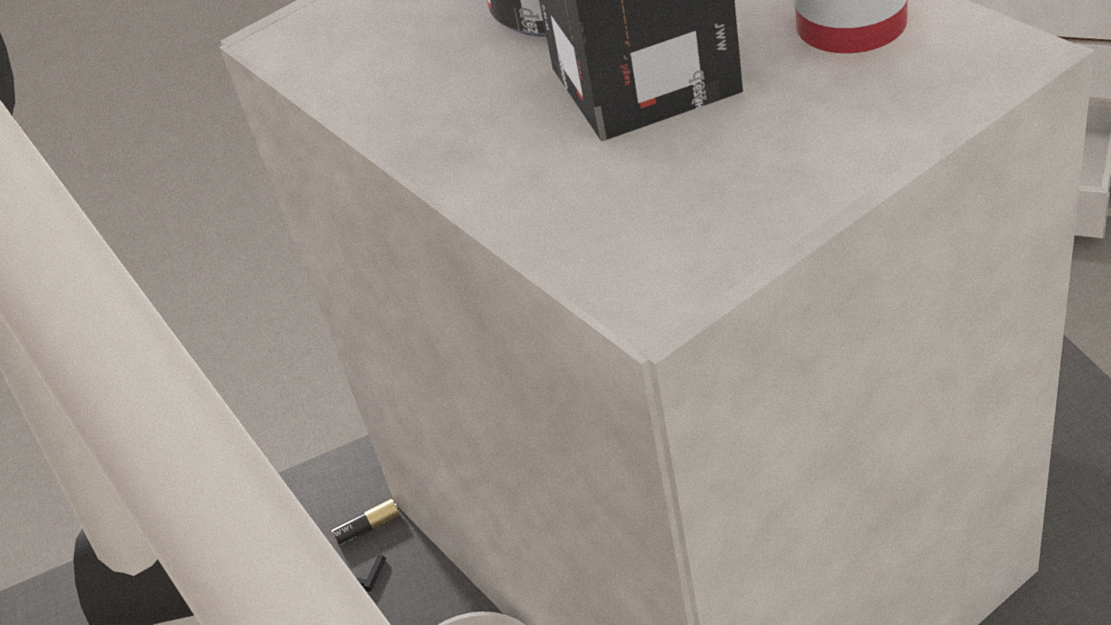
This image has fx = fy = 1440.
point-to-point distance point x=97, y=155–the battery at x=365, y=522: 2.1 metres
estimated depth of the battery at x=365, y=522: 1.1 metres
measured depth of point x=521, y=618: 1.0 metres
